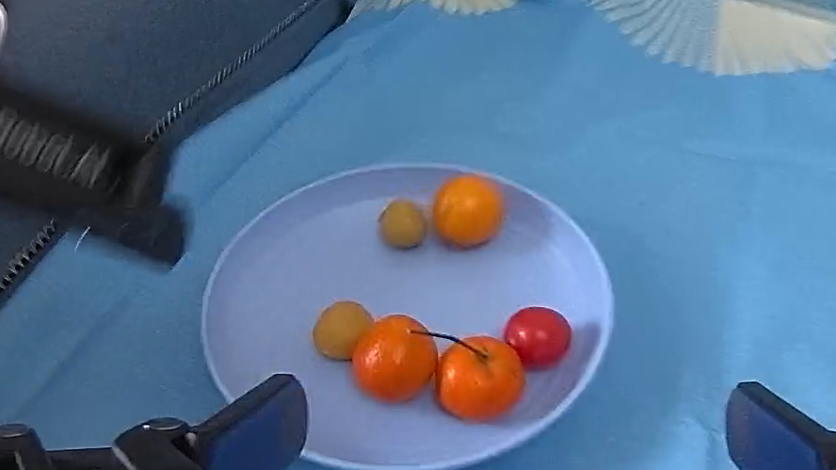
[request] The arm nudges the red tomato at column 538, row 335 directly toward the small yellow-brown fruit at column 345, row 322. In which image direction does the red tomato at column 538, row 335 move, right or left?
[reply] left
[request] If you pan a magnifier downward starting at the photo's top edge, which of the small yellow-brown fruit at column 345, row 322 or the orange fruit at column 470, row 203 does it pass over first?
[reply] the orange fruit
